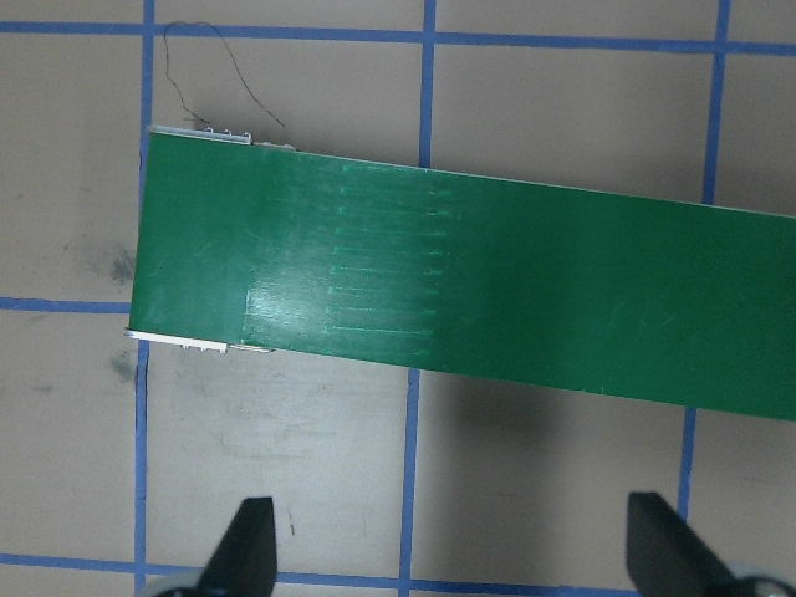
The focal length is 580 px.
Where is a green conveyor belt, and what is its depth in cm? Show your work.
Location: (573, 289)
Edge pixels: (460, 373), (486, 177)
Size in pixels = sqrt((486 - 460)**2 + (373 - 177)**2) = 198 px
True size ~ 14.7 cm
Depth = focal length * true size / size in pixels = 580 * 14.7 / 198 = 43.1 cm
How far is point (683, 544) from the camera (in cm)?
11.8
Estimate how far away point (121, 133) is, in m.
0.500
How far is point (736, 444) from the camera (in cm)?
50.1
